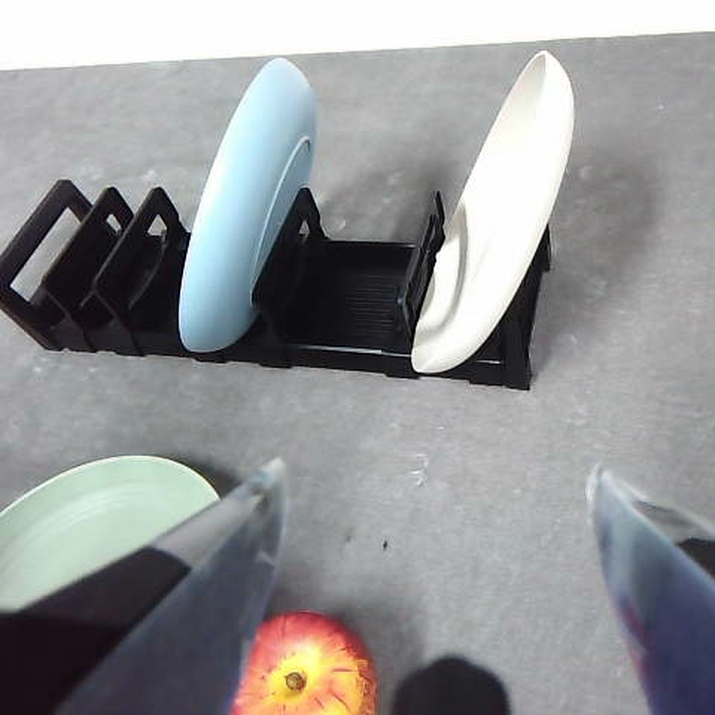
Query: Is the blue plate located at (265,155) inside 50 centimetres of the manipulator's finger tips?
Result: yes
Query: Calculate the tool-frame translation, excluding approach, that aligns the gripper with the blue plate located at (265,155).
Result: 9.5 centimetres to the left; 4.1 centimetres up
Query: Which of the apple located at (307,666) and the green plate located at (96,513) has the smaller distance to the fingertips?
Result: the apple
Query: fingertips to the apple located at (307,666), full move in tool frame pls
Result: 6.1 centimetres to the left; 17.5 centimetres down; 12.4 centimetres forward
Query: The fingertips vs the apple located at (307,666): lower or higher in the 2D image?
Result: higher
